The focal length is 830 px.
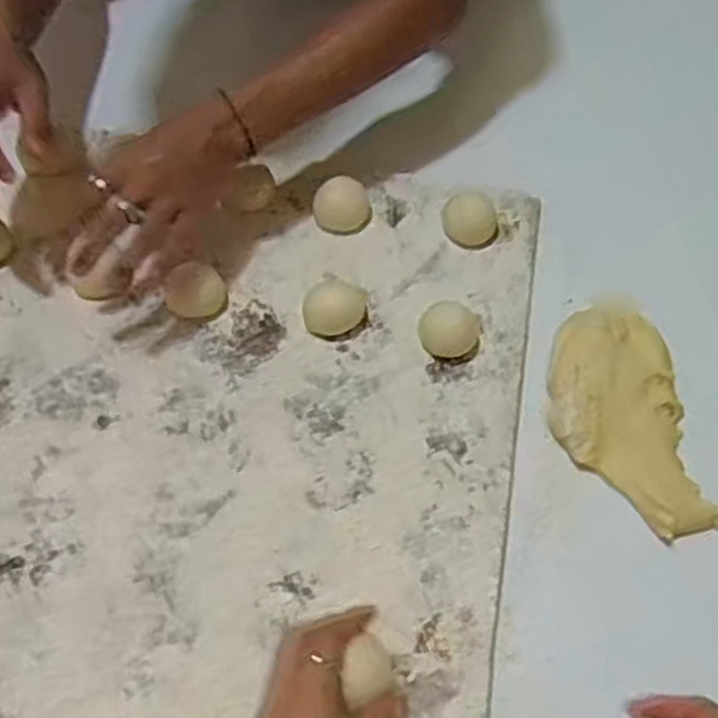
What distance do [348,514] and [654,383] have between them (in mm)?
256

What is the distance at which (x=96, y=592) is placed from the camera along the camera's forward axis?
587 millimetres

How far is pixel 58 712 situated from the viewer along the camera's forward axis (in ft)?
1.79

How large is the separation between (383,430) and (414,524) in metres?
0.08

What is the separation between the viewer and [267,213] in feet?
2.48

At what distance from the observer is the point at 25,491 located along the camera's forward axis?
631mm

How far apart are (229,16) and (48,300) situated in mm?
368

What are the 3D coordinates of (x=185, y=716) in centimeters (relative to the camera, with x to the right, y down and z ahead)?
(-11.3, 23.4, 54.8)

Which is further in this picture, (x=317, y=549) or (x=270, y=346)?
(x=270, y=346)

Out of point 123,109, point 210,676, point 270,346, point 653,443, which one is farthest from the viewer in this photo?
point 123,109

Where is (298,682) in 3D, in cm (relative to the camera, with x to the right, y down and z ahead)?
(-3.1, 17.0, 43.5)

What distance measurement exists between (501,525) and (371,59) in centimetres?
37.3

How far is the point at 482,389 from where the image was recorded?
0.66m

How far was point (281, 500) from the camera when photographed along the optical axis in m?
0.62

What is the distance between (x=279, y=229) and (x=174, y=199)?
128 mm

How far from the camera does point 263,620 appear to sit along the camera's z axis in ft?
1.88

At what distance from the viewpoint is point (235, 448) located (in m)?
0.64

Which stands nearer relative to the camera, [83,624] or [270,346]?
[83,624]

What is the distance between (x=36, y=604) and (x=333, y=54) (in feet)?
1.50

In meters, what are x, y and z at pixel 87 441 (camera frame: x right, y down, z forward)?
(-0.205, 0.063, 0.649)

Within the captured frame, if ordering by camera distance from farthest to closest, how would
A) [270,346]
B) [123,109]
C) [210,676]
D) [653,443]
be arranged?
[123,109] > [270,346] > [653,443] > [210,676]

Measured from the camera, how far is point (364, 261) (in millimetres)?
727

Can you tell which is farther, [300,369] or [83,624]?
[300,369]
